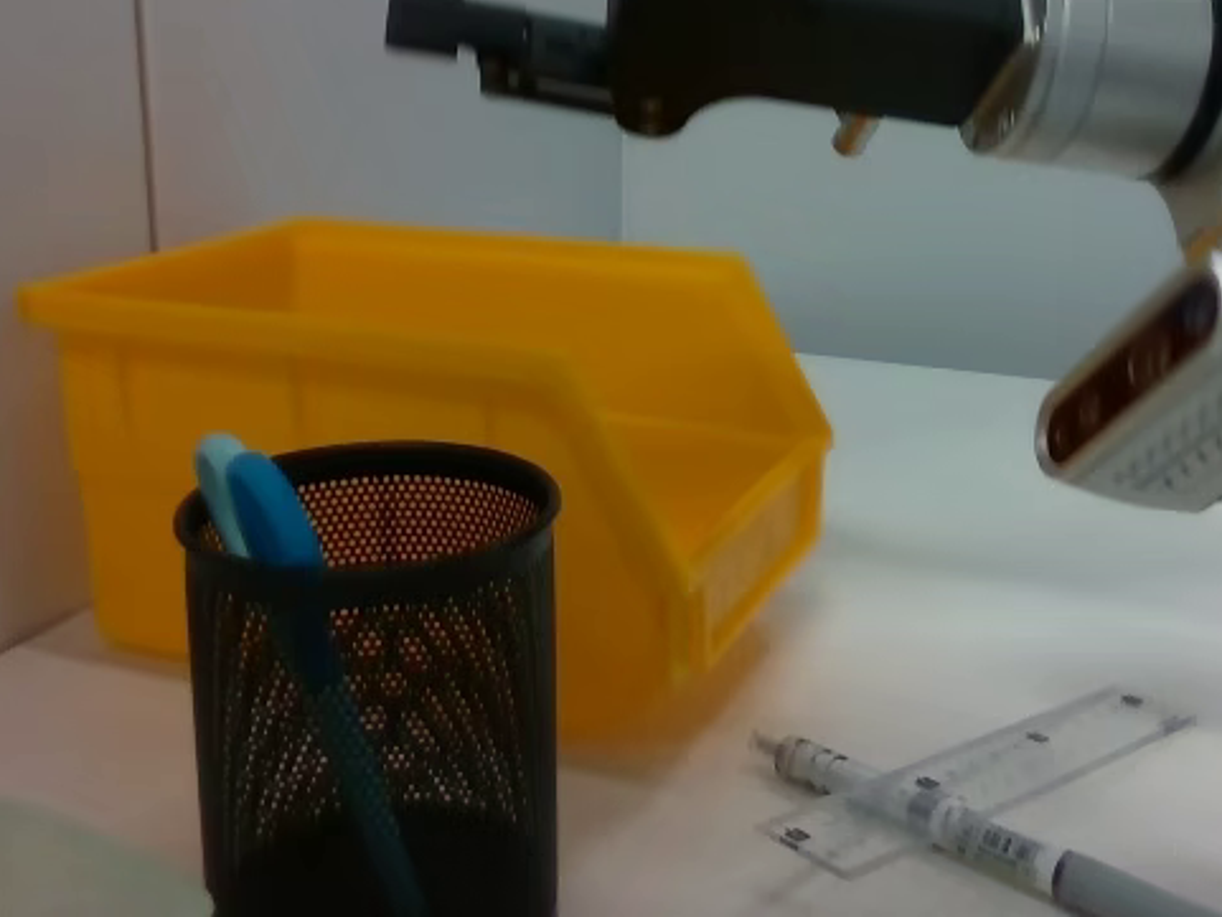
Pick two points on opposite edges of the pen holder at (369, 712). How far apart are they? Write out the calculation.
Physical size ≈ 7.6 cm
Edge pixels: (192, 675), (555, 679)
Size in pixels = √((555 − 192)² + (679 − 675)²) = 363 px
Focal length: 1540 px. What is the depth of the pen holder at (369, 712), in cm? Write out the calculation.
Distance = focal length × physical size / size in pixels = 1540 × 7.6 / 363 = 32.2 cm
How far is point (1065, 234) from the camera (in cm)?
89.3
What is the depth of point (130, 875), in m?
0.293
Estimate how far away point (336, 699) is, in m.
0.308
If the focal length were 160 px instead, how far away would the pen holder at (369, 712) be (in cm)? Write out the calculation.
Distance = focal length × physical size / size in pixels = 160 × 7.6 / 363 = 3.3 cm
